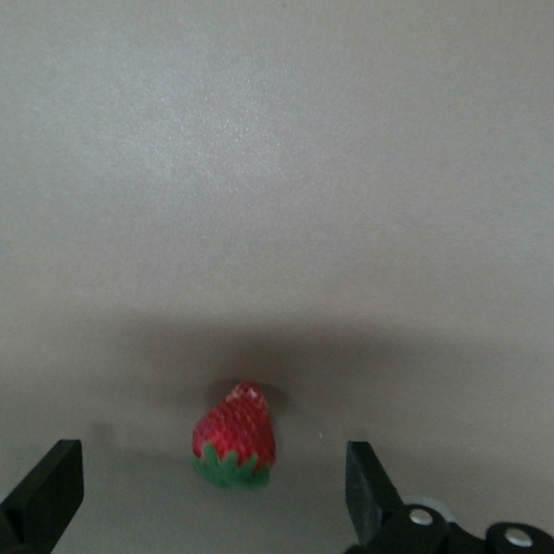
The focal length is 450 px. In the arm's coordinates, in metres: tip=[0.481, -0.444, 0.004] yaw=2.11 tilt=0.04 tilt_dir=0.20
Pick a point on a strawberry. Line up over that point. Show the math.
Strawberry: pixel (233, 438)
Going straight down, the gripper lands at: (215, 451)
Offset right in the image: about 0.008 m
Offset up in the image: about 0.011 m
Image right, in the arm's axes = (cos(yaw), sin(yaw)) = (cos(2.11), sin(2.11)) = (-0.513, 0.858)
Image up, in the arm's axes = (-sin(yaw), cos(yaw)) = (-0.858, -0.513)
Move = offset right * image right + offset up * image up = 0.008 * (-0.513, 0.858) + 0.011 * (-0.858, -0.513) = (-0.014, 0.001) m
Goal = tip + move = (0.481, -0.444) + (-0.014, 0.001) = (0.467, -0.443) m
Length of the move = sqrt((-0.014)^2 + 0.001^2) = 0.014 m
Lined up before moving (within 0.02 m)? 0.014 < 0.02, so yes
